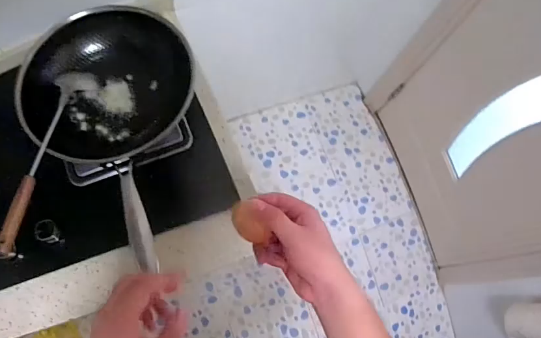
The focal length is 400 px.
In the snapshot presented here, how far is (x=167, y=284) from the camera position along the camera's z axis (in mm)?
377

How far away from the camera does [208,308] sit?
1375 mm

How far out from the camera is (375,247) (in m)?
1.584

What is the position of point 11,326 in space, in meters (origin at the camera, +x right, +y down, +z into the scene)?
(-0.451, 0.278, 0.566)

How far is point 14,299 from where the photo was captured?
58.1 centimetres

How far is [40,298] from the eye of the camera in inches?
23.34

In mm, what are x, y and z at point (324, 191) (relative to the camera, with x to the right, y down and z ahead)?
(218, 84, 1607)

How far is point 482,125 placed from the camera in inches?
46.13

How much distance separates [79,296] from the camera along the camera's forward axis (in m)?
0.610

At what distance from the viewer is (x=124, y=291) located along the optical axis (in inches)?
14.06

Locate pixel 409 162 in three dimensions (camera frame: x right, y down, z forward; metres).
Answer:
(0.603, -0.041, 1.667)

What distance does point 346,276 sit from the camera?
42.7 cm
